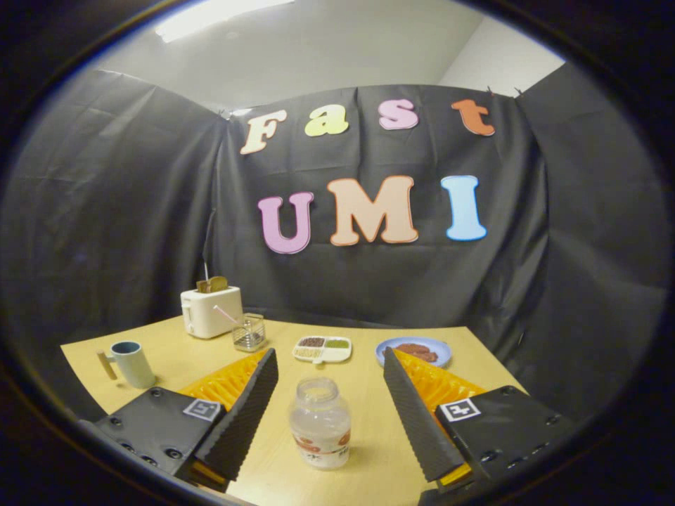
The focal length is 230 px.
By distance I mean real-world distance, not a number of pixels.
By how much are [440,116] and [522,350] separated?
1.210m

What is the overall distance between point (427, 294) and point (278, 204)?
2.630 feet

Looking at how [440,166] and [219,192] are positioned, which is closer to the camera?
[440,166]

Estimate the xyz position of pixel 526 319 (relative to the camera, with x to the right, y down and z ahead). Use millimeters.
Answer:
(725, 283, 626)

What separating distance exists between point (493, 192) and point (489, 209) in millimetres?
83

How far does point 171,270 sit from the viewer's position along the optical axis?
1028 millimetres

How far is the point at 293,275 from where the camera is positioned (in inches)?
40.15

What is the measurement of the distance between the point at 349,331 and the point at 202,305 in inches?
18.55

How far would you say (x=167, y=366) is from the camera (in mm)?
385

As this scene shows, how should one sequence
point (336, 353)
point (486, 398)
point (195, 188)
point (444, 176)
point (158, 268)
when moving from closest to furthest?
1. point (486, 398)
2. point (336, 353)
3. point (444, 176)
4. point (158, 268)
5. point (195, 188)

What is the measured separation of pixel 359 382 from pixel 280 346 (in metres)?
0.274

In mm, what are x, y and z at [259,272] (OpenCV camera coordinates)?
(-384, 107, 1092)

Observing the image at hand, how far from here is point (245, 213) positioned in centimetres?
113.4

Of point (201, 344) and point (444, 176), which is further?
point (444, 176)

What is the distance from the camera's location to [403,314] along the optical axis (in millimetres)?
844

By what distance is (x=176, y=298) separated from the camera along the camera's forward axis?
1033 mm

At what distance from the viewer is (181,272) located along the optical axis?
3.552ft

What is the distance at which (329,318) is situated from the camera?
96.3 centimetres

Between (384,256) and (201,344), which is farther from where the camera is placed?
(384,256)

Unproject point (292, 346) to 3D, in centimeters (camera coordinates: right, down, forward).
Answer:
(-12.6, 30.0, 58.9)

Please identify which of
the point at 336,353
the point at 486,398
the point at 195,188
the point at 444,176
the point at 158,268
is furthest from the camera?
the point at 195,188

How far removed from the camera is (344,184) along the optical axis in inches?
36.36

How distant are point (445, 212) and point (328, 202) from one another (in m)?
0.478
